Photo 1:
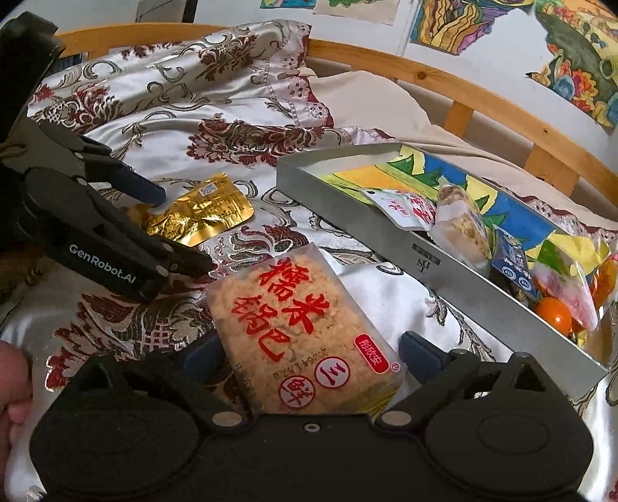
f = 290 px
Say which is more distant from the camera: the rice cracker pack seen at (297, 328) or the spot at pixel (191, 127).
The spot at pixel (191, 127)

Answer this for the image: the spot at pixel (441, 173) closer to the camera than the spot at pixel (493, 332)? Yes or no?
No

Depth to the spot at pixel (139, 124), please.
~26.7 cm

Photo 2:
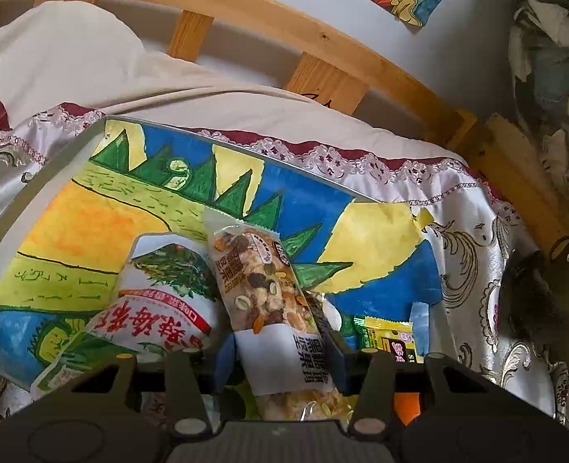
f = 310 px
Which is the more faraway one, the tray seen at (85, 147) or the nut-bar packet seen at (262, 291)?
The tray

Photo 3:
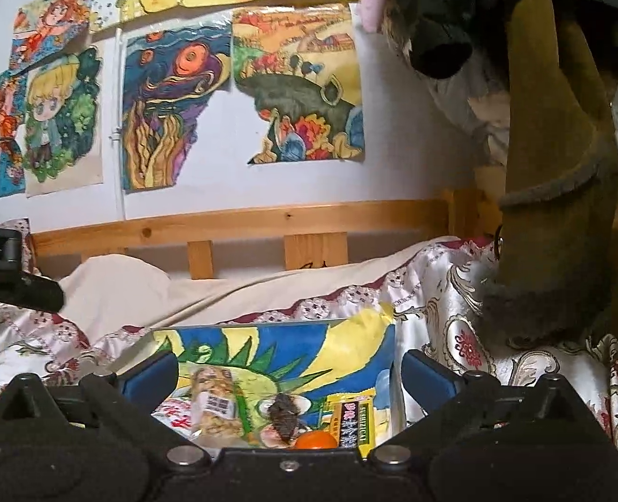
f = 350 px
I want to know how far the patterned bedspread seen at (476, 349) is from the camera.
~31.6 cm

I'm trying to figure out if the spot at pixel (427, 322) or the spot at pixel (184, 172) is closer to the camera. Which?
The spot at pixel (427, 322)

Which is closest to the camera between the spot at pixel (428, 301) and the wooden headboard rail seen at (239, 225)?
The spot at pixel (428, 301)

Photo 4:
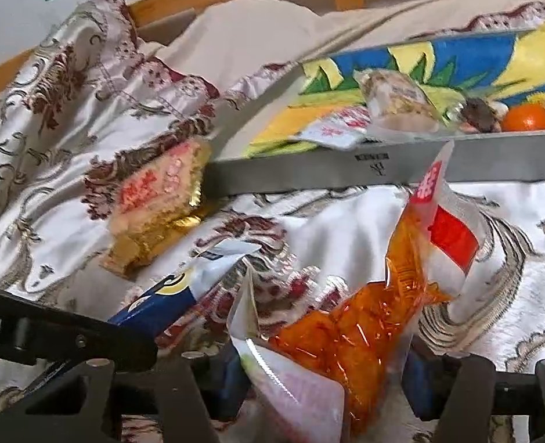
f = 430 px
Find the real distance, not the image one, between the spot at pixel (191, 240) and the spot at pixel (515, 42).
~38.2 cm

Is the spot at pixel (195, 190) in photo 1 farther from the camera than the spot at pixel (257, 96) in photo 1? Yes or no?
No

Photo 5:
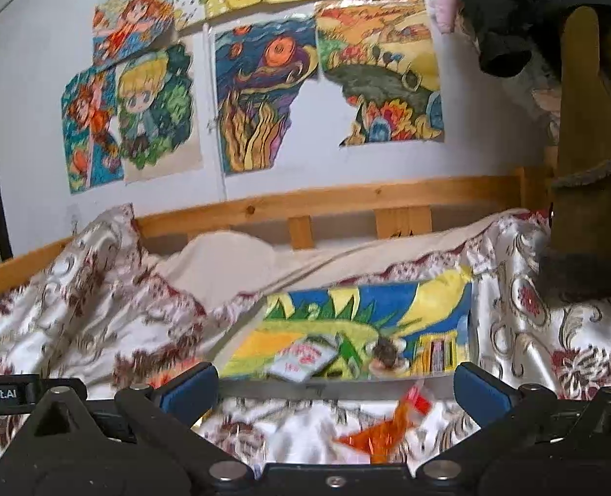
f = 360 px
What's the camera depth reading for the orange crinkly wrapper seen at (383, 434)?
~28.9 cm

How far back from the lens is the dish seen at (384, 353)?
~42.8 cm

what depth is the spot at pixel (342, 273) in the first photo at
~19.4 cm

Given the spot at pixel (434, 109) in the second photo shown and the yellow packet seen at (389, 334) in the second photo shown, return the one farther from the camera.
The spot at pixel (434, 109) in the second photo shown

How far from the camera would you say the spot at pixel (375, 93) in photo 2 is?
~45.8 cm

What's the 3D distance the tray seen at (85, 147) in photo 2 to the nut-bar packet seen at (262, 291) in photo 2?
~23.1 cm

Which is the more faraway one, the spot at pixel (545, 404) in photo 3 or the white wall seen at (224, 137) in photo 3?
The white wall seen at (224, 137) in photo 3

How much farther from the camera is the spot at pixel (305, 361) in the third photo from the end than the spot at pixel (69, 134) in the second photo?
19.3 cm

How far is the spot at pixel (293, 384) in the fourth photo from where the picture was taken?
~10.8 cm

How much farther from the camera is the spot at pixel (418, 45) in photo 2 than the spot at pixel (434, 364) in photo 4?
35.1 cm

